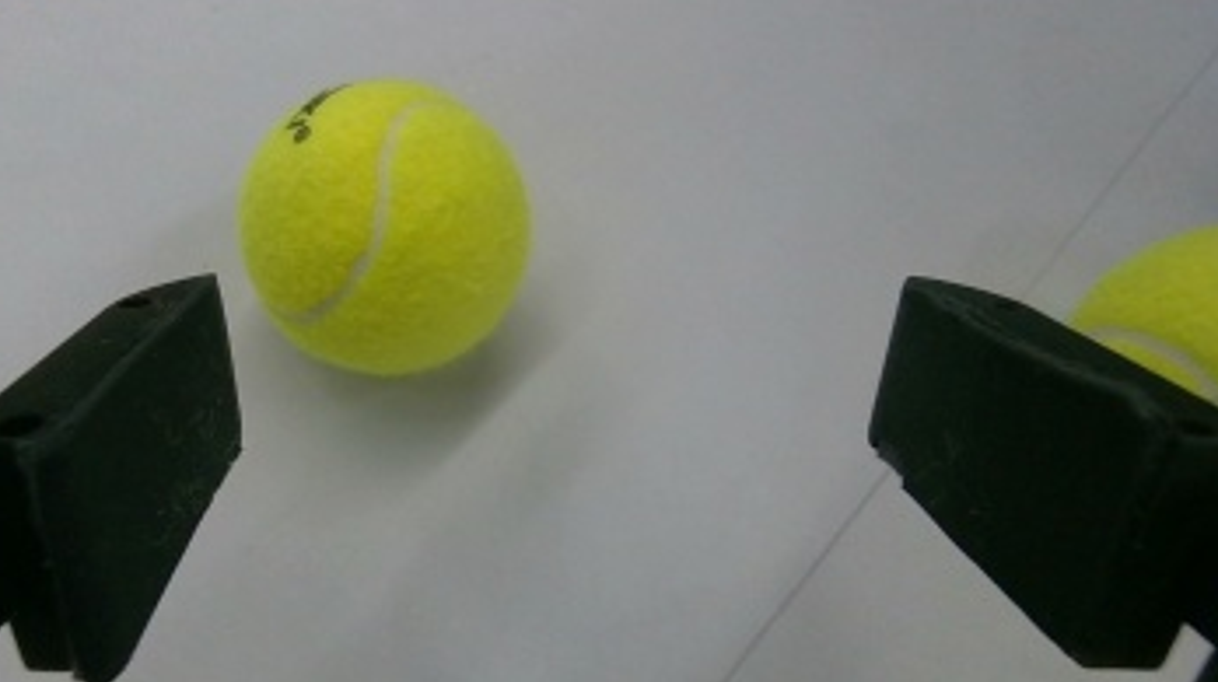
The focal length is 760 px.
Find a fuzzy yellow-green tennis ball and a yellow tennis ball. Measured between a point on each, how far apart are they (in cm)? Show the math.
Fuzzy yellow-green tennis ball: pixel (1163, 309), depth ≈ 16.7 cm
Yellow tennis ball: pixel (379, 197), depth ≈ 14.5 cm
Difference across the image ≈ 17.2 cm
Depth difference = 16.7 - 14.5 = 2.2 cm
Straight-line distance = sqrt(difference across the image^2 + depth difference^2) = sqrt(17.2^2 + 2.2^2) = 17.3 cm
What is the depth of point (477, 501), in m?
0.181
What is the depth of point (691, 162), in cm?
23.7
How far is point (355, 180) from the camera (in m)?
0.144
